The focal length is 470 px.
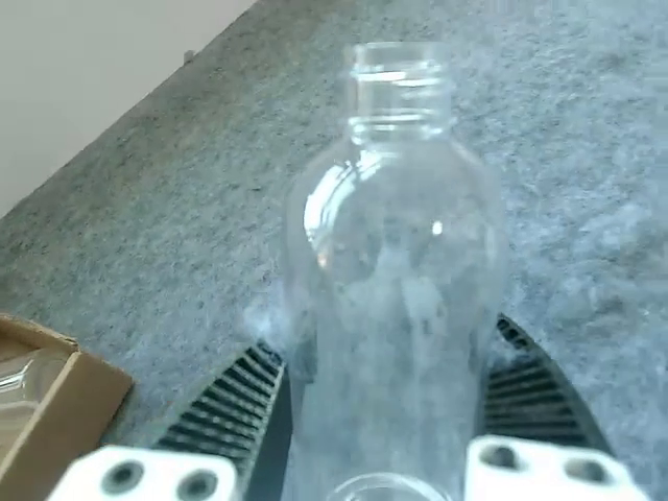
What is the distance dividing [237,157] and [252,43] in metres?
0.145

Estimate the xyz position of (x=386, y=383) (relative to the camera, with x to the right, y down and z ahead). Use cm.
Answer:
(1.3, 3.3, 11.7)

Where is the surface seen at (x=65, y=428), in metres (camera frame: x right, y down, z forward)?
(-0.124, 0.082, 0.218)

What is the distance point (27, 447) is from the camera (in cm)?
20.2

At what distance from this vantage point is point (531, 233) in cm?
22.3

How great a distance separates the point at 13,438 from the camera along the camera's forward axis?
252 mm

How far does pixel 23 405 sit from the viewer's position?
10.23 inches

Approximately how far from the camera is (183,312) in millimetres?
270

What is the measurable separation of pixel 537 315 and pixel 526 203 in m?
0.061

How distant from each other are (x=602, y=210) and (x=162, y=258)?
249 mm

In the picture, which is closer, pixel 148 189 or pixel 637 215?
pixel 637 215

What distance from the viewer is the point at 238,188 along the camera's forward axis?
1.036ft

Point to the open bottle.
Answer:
[390, 270]

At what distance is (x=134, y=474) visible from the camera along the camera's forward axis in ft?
0.248

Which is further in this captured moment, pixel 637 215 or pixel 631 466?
pixel 637 215

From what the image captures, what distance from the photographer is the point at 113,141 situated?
408mm

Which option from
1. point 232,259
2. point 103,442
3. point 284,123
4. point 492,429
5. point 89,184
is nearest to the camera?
point 492,429
